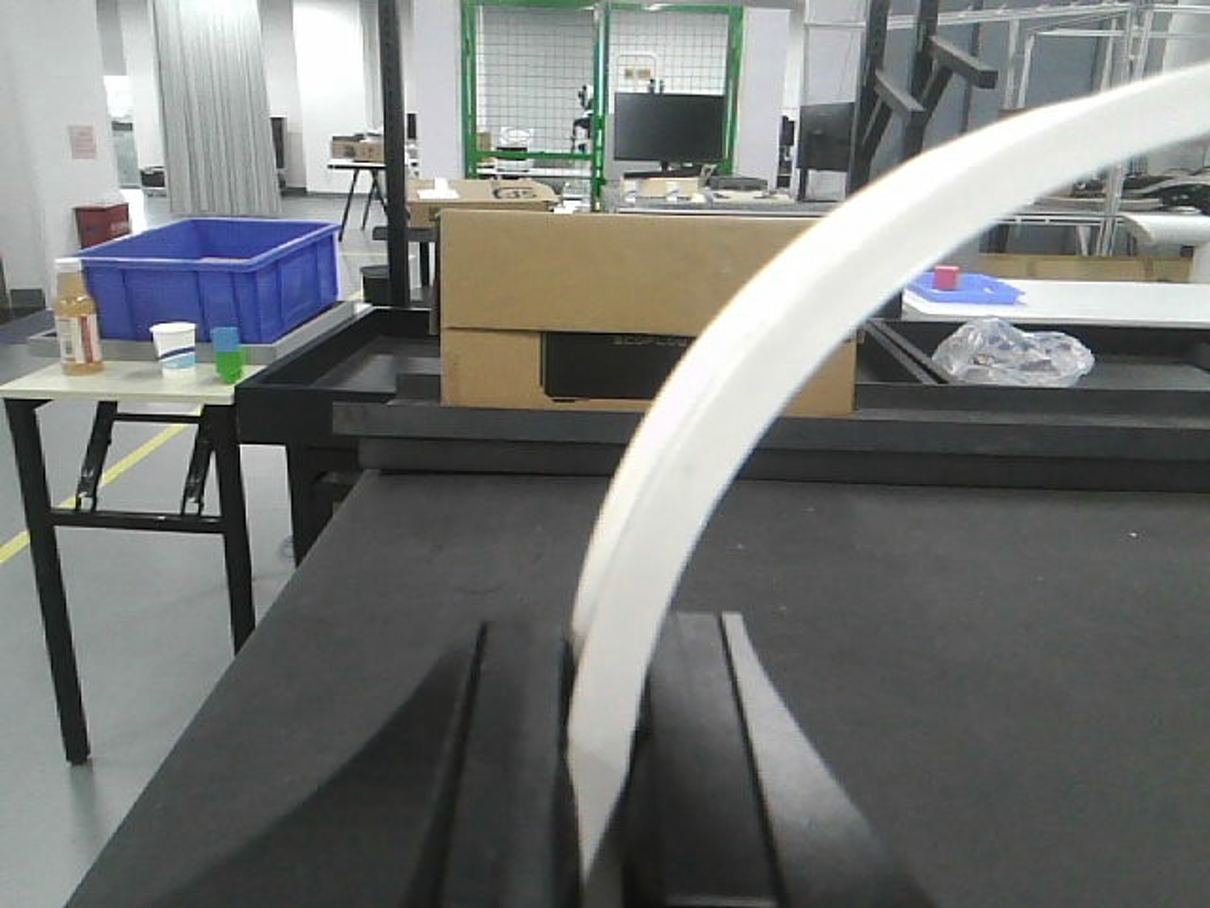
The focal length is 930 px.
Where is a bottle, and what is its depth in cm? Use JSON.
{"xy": [76, 318], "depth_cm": 146.0}
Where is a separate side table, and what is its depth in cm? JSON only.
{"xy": [114, 379], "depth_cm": 147.8}
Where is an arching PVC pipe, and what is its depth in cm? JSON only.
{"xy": [757, 362], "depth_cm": 8.4}
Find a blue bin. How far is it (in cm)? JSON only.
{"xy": [210, 265], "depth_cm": 153.1}
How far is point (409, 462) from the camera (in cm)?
103.6
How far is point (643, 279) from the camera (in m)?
1.003
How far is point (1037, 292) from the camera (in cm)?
236.0
